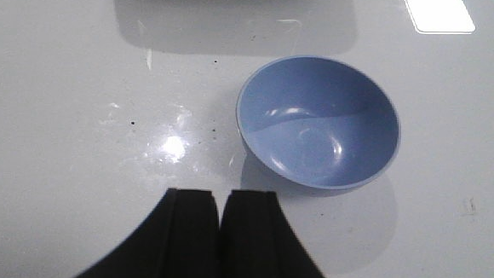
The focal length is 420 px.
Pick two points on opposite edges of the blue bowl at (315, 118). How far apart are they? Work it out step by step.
Physical size ≈ 13.3 cm
Opposite edges: (240, 96), (396, 149)
Size in the image = sqrt((396 - 240)^2 + (149 - 96)^2) = 165 px
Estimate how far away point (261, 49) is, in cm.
46.3
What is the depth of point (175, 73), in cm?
43.7
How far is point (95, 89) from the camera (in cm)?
42.1
